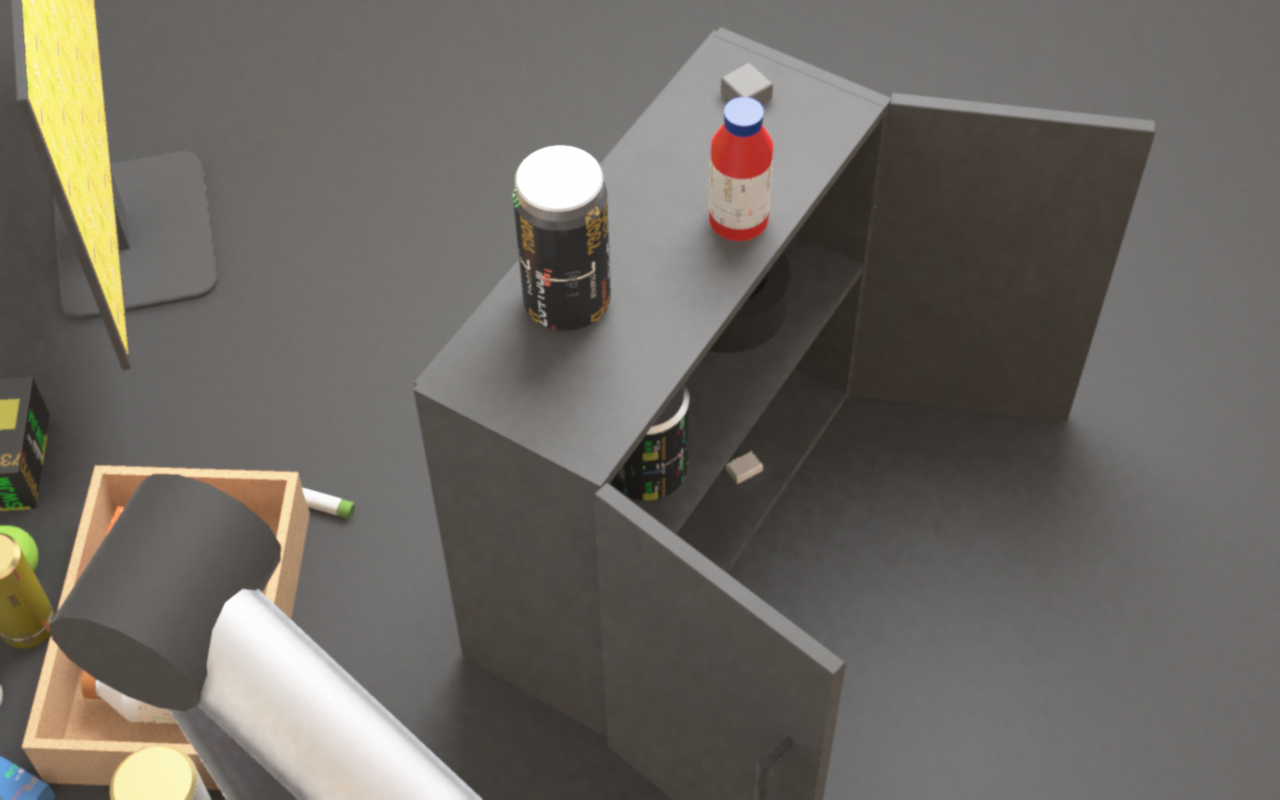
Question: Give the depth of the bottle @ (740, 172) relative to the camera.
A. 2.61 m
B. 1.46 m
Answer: B

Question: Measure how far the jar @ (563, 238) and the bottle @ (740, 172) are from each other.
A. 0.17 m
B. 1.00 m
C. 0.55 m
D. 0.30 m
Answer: A

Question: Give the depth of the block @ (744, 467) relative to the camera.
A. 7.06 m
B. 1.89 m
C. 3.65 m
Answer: B

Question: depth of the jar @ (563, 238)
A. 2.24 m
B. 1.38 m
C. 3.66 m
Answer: B

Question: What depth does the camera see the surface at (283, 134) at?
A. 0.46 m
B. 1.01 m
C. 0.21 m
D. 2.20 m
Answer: D

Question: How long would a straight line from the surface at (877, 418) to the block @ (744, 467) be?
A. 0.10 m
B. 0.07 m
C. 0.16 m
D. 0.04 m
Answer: C

